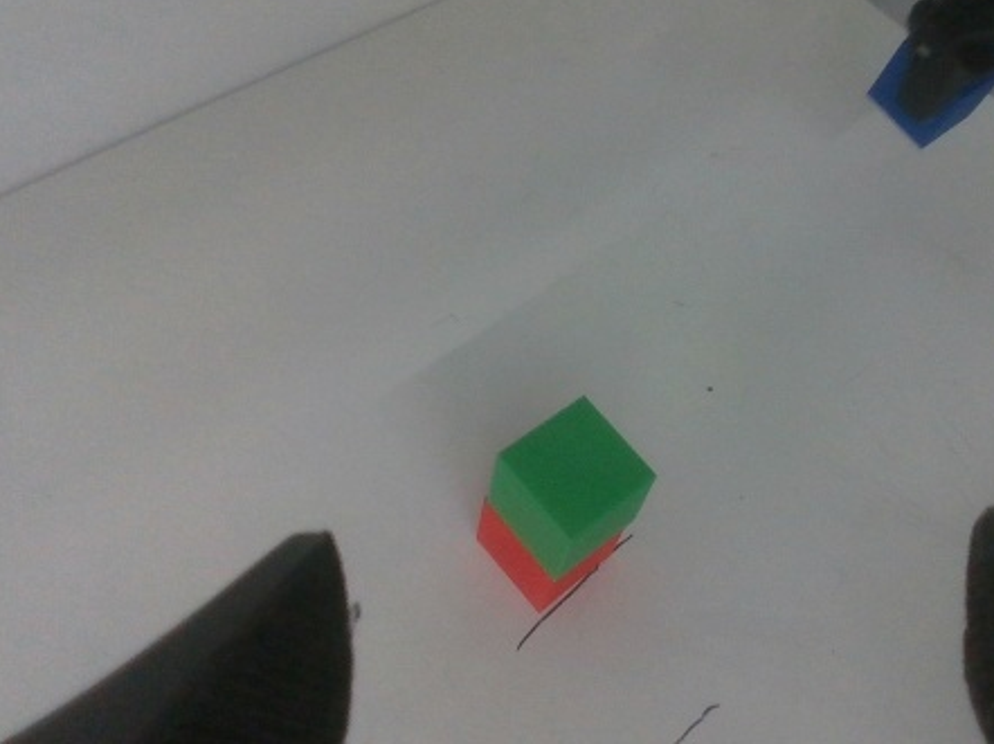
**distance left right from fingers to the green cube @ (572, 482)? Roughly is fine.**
Left: 3 cm.

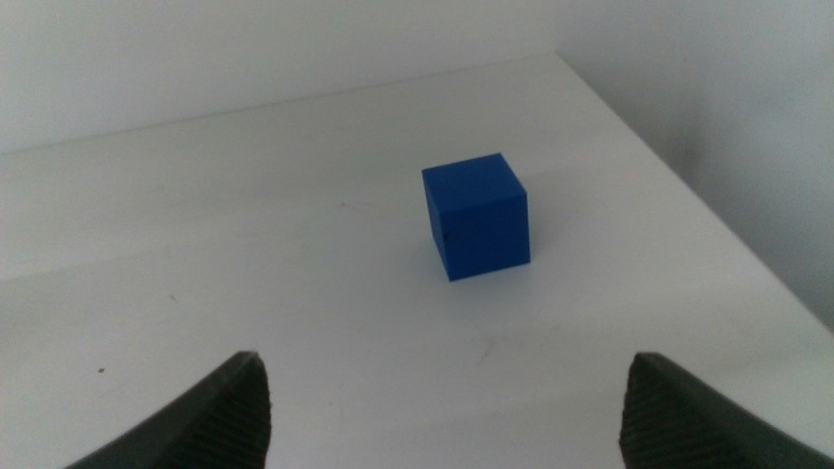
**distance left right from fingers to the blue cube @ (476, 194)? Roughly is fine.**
Right: 3 cm.

